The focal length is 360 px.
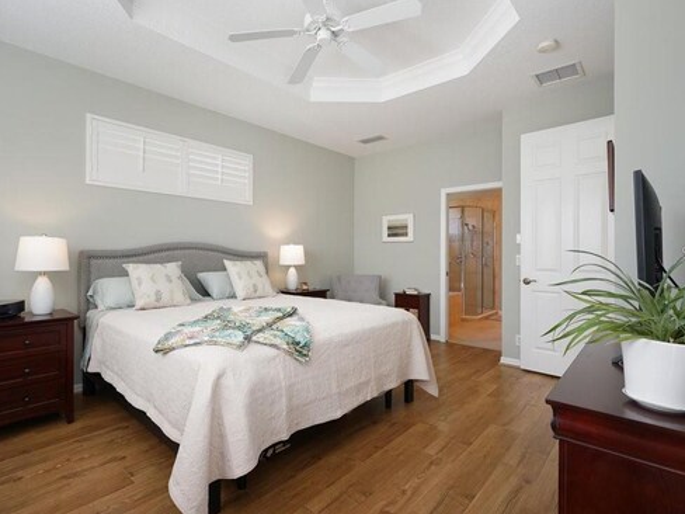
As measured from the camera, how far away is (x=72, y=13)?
2215 millimetres

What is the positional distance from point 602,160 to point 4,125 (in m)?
4.95

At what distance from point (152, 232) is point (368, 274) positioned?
3324mm

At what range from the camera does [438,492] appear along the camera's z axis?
73.6 inches

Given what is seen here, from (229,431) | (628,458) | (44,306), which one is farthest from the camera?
(44,306)

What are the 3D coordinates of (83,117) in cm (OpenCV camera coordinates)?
(-226, -122, 289)

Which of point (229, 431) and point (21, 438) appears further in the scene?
point (21, 438)

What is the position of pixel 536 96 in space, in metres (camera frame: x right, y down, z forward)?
(1.93, -1.63, 3.87)

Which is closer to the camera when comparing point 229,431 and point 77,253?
point 229,431

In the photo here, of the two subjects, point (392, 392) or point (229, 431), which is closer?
point (229, 431)

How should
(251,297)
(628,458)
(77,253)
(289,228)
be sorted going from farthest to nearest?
1. (289,228)
2. (251,297)
3. (77,253)
4. (628,458)

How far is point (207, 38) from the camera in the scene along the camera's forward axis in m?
2.76

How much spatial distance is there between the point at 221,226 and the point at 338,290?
2.10 m

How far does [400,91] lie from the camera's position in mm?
3748

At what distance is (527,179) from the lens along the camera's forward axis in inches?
152

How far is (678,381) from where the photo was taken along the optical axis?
2.98 feet

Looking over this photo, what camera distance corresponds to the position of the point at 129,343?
2.07 m

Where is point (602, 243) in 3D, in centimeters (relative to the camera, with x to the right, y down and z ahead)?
(227, -12, 348)

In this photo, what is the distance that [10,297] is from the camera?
98.6 inches

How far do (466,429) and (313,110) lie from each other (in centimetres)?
337

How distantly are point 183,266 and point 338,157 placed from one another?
3165 millimetres

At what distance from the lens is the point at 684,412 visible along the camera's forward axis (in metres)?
0.92

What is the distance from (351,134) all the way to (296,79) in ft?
6.76
